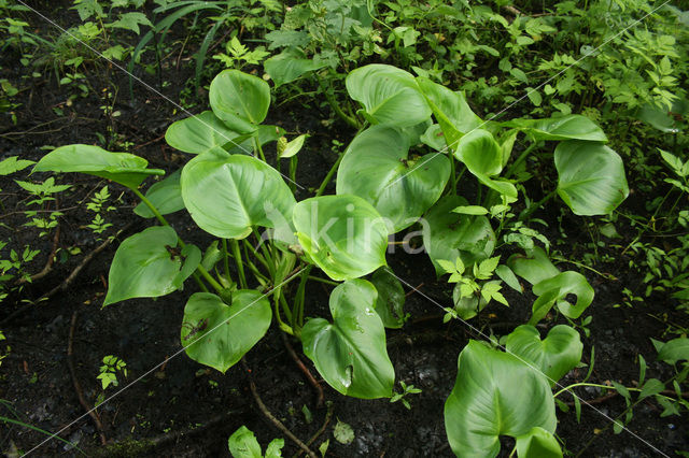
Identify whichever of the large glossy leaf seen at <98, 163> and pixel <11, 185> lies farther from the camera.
pixel <11, 185>
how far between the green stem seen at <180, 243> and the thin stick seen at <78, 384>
~0.235 metres
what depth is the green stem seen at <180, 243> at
~0.688 metres
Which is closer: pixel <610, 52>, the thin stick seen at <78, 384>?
the thin stick seen at <78, 384>
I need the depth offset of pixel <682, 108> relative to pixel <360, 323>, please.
~0.261 metres
